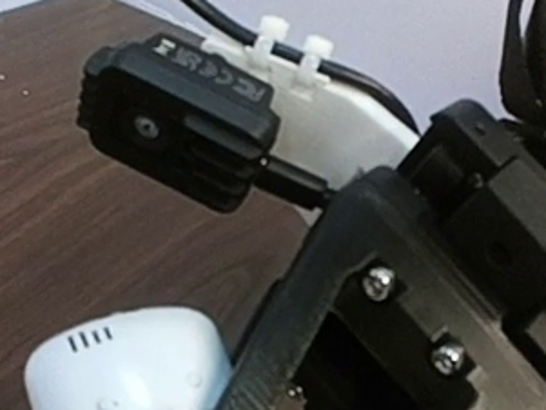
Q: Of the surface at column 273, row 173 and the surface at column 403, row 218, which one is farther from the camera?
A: the surface at column 273, row 173
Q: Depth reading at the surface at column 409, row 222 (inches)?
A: 5.0 inches
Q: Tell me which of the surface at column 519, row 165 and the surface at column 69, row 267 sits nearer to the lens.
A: the surface at column 519, row 165
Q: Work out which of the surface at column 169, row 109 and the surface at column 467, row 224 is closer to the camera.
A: the surface at column 467, row 224
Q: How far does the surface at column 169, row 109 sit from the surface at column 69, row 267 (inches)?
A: 8.5 inches
